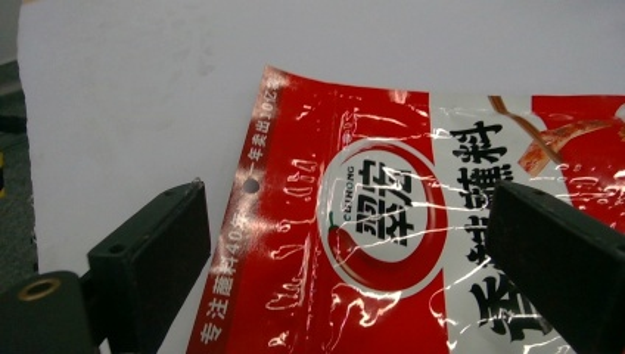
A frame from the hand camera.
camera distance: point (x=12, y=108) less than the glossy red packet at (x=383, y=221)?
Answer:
nope
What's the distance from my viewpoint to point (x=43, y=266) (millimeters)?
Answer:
Point (x=43, y=266) sits about 157 mm away.
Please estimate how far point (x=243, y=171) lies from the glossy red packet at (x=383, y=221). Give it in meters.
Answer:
roughly 0.074 m
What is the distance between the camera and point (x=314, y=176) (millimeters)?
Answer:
It's 167 mm away.
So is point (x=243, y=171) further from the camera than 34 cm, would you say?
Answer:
nope
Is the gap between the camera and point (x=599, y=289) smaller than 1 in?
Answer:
nope
